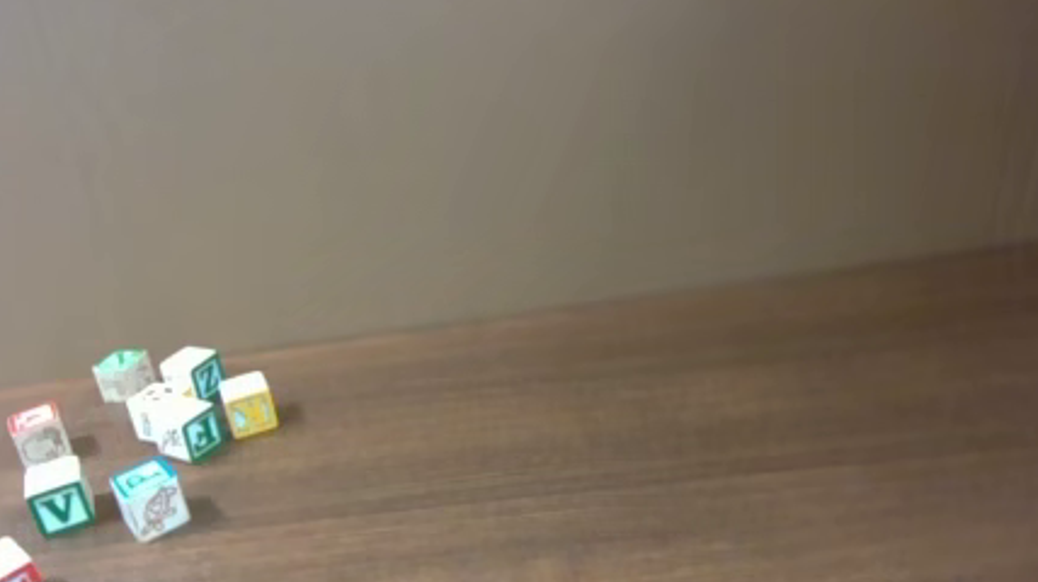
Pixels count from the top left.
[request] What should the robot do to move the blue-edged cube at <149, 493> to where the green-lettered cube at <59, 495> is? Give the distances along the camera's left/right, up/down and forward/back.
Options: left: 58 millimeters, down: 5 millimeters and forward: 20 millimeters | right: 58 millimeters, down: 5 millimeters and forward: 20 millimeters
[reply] left: 58 millimeters, down: 5 millimeters and forward: 20 millimeters
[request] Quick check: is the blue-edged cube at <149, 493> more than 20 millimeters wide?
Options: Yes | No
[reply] Yes
